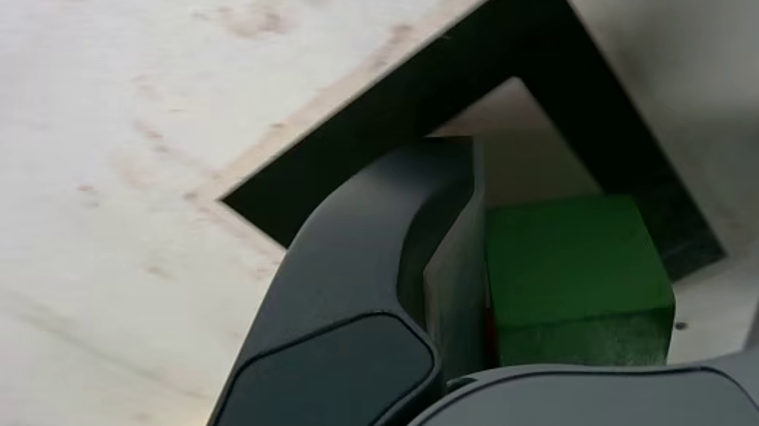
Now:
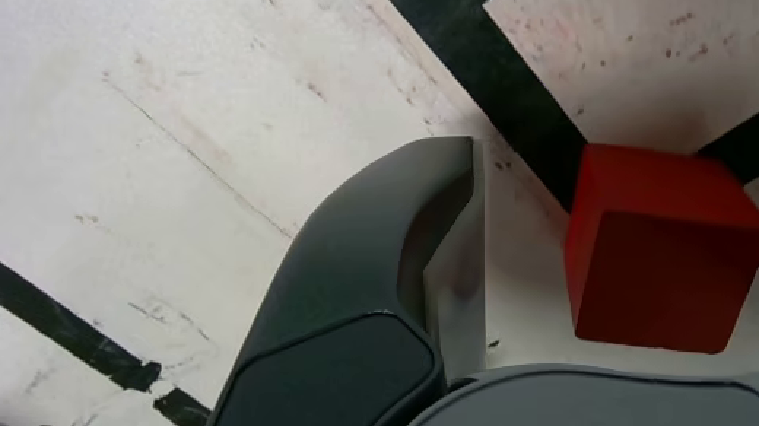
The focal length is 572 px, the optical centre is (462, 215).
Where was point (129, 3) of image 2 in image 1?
out of view
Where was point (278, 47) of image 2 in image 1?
[110, 240]
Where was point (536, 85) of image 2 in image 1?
hidden
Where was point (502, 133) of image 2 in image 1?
hidden
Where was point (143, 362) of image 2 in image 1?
out of view
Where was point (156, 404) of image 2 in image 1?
out of view
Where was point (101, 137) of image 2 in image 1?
out of view
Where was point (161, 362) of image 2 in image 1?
out of view
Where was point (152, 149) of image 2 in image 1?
out of view
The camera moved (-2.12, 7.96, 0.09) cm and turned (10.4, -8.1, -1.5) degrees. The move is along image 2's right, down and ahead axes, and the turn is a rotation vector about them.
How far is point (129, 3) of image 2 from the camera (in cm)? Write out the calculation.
Match in image 1: out of view, so can't triangulate
Estimated depth: about 15.5 cm
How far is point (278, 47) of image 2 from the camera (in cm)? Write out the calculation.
Match in image 1: (110, 240)
Lens distortion: small
Corrected for the turn = (110, 240) rotated by (-10.4, 8.1, 1.5) degrees = (205, 333)
Shift in y = 333 - 47 = 286 px
Pixels from centre = 333 - 215 = 118 px
Depth = (focal length * move down - pixels from centre * move ahead) / shift = (572 * 7.96 - 118 * 0.09) / 286 = (4553.12 - 10.62) / 286 = 4542.5 / 286 = 15.9 cm
